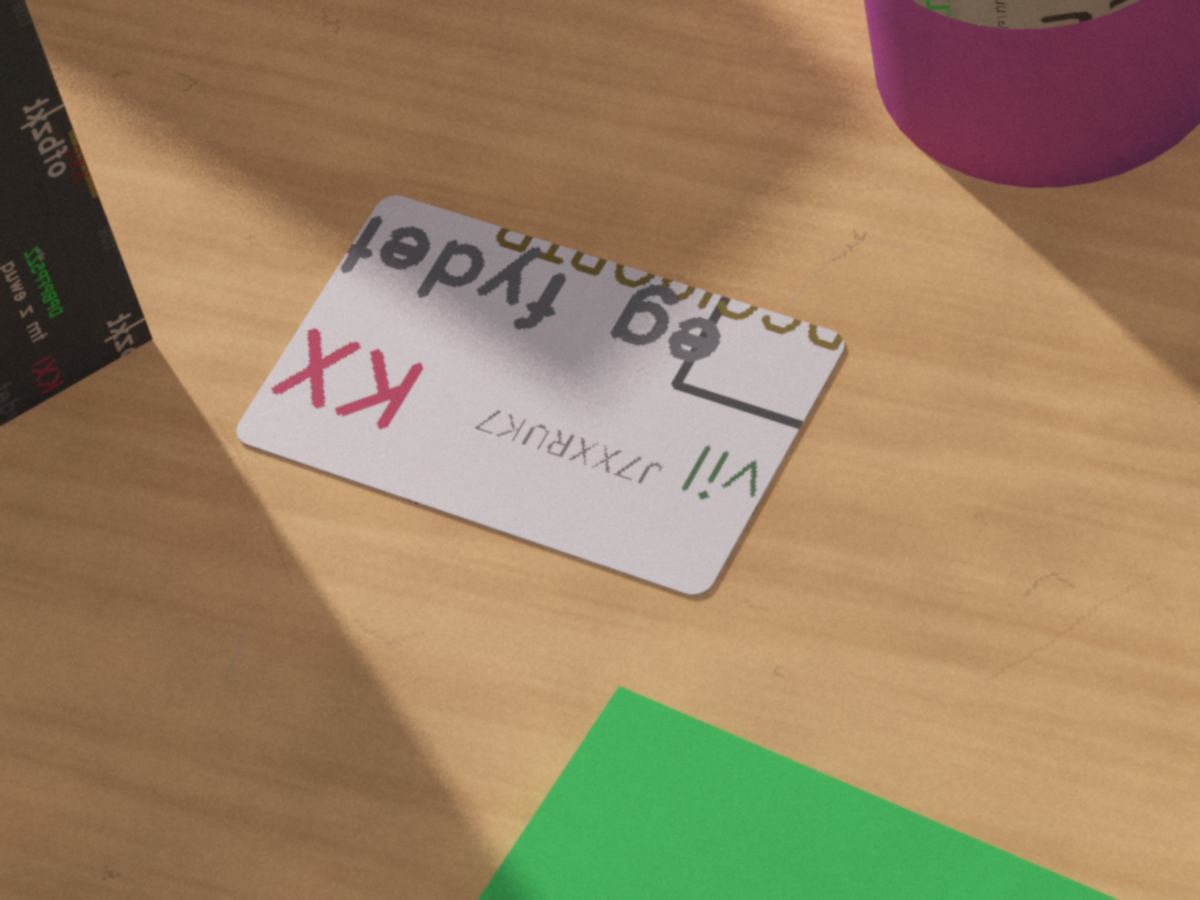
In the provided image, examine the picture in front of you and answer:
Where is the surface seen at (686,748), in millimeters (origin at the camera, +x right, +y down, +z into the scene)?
(13, 45, 685)

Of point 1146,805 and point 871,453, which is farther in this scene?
point 871,453

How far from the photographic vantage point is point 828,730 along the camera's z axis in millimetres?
688

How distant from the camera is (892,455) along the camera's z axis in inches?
28.17

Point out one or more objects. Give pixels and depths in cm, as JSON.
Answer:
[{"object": "card", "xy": [543, 393], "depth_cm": 73.1}]

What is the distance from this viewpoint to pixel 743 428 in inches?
28.41

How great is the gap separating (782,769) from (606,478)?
6.4 centimetres

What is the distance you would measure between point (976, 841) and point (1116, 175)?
0.422 feet

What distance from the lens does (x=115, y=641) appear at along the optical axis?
717 millimetres

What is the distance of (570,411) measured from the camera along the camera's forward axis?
729mm

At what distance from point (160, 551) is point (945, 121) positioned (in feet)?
0.47

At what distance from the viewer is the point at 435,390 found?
735mm

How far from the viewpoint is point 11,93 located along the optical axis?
2.273 feet

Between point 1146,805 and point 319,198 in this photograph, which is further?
point 319,198

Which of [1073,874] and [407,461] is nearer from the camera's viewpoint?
[1073,874]

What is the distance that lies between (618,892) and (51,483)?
5.00 inches

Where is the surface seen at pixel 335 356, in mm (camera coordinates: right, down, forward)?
(-43, -15, 742)

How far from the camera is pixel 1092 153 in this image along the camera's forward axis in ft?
2.41
